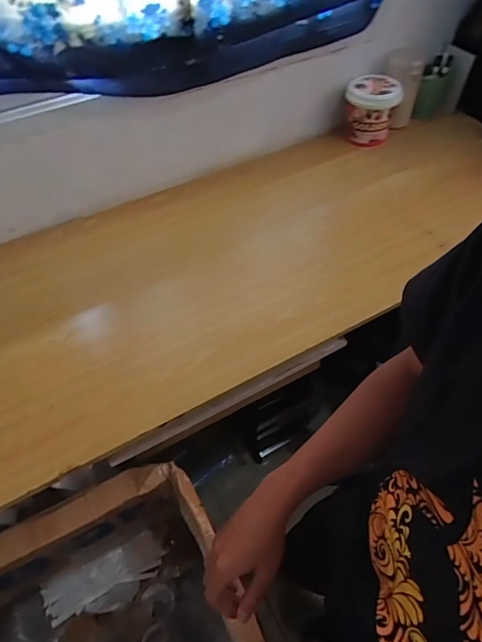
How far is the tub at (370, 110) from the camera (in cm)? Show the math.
Endpoints: (373, 74), (373, 146)
Real span ≈ 18.4 cm
Apparent span = 146 − 74 = 72 px
Focal length ≈ 420 px
Depth = focal length × real span / apparent span = 420 × 18.4 / 72 = 107.3 cm
